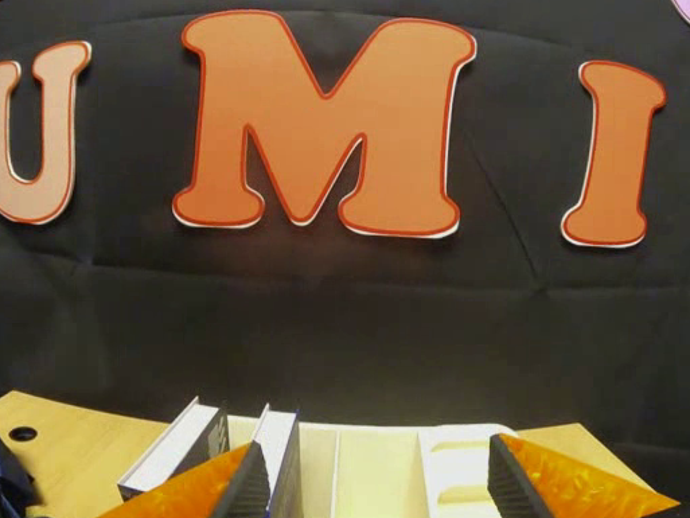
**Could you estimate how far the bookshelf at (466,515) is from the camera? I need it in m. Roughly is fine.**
0.29 m

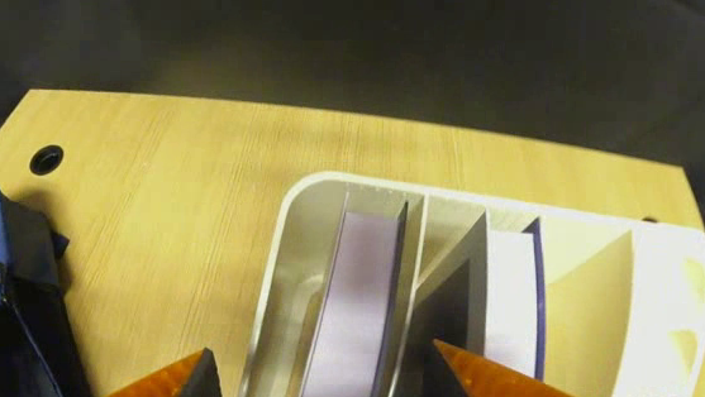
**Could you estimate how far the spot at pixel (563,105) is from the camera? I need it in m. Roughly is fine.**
0.43 m

